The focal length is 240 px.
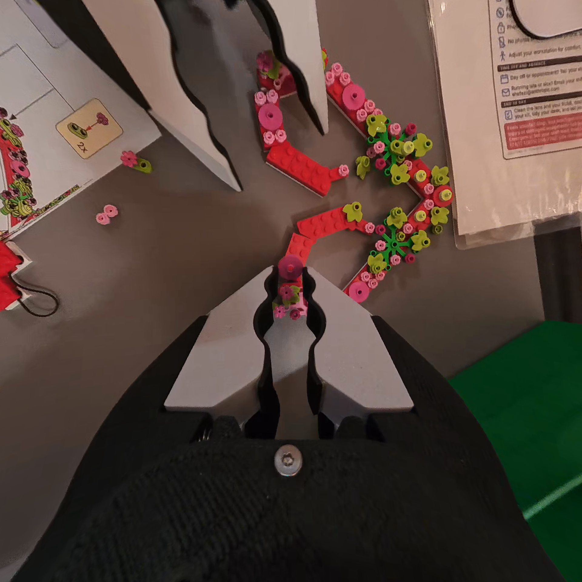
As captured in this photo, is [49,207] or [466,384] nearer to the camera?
[49,207]

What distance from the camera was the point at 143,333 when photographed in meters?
0.177

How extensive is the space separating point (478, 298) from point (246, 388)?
0.226 metres

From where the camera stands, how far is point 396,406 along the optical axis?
64 mm

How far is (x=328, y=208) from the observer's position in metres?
0.184

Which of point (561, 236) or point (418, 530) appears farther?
point (561, 236)

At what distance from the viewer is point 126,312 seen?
173 mm

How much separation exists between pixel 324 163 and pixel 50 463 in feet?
0.973

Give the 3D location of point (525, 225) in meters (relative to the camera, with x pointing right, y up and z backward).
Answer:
(0.198, 0.055, -0.206)

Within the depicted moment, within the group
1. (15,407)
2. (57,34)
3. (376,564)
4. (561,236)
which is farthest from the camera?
(561,236)

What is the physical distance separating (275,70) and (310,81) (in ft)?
0.122

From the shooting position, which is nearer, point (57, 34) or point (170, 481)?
point (170, 481)

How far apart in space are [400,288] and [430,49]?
178 mm

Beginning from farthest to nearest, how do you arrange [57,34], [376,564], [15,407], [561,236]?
[561,236] > [15,407] > [57,34] > [376,564]

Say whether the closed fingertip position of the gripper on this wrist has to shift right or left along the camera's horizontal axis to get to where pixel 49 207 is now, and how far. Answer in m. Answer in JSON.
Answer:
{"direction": "left", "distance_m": 0.157}

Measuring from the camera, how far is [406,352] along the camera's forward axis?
80 millimetres

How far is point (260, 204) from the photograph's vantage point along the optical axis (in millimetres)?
177

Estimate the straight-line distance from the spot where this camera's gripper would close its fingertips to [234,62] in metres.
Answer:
0.145

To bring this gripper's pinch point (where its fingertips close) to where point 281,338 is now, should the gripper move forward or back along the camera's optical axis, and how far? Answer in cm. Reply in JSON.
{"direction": "forward", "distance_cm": 3.8}

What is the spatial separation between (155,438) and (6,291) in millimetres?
179

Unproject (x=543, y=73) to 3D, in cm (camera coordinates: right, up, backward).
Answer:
(20.1, 17.2, -19.4)

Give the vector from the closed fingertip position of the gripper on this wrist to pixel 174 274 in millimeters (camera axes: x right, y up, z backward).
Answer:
(-83, -1, -22)

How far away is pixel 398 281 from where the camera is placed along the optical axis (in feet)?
0.653

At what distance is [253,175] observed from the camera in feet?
0.573

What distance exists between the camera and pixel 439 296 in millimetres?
206

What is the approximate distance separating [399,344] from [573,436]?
5.32 inches

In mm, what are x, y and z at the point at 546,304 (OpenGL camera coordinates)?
(231, -12, -221)
